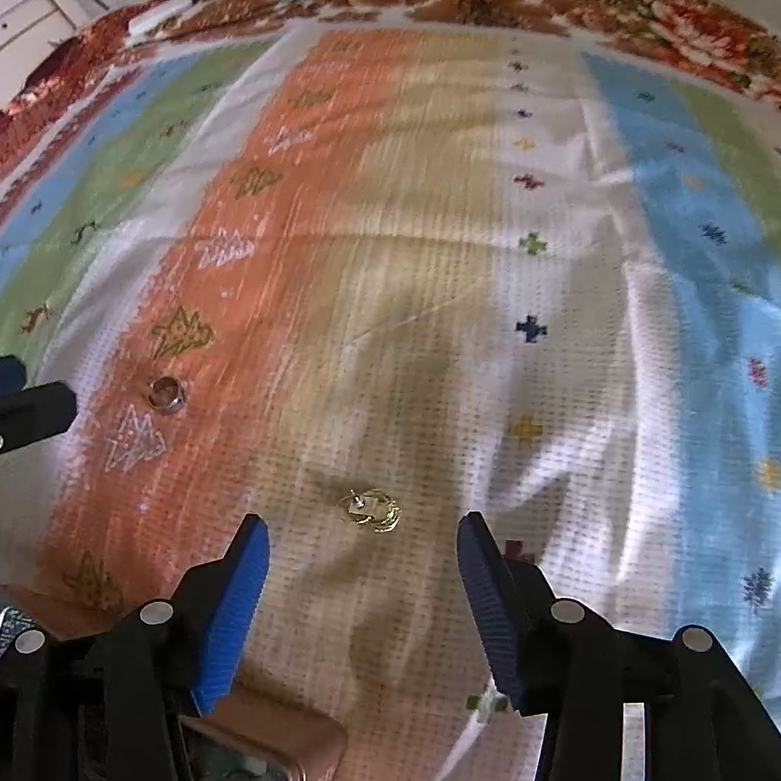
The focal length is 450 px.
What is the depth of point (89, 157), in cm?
35.9
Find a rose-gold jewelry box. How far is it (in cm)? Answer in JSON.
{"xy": [297, 780], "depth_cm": 8.9}
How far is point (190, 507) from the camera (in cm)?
19.4
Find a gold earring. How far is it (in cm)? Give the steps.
Position in the image: (372, 511)
Endpoints: (345, 497), (399, 520)
Apparent span = √((399 − 345)² + (520 − 497)²) = 59 px
Real span ≈ 2.5 cm
Depth = focal length × real span / apparent span = 450 × 2.5 / 59 = 19.1 cm
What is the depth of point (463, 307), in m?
0.221
